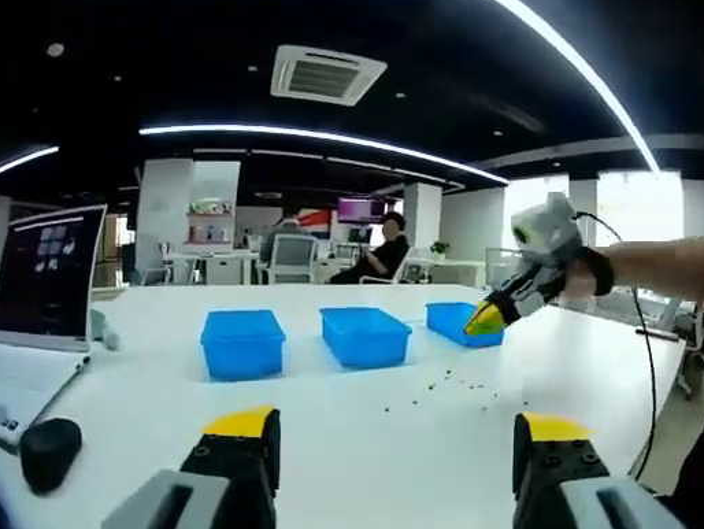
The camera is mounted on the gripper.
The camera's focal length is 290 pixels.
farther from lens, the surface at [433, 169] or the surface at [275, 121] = surface at [433, 169]
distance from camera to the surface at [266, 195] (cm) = 487
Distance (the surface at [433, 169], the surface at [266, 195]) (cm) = 292
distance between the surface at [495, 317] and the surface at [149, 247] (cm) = 370
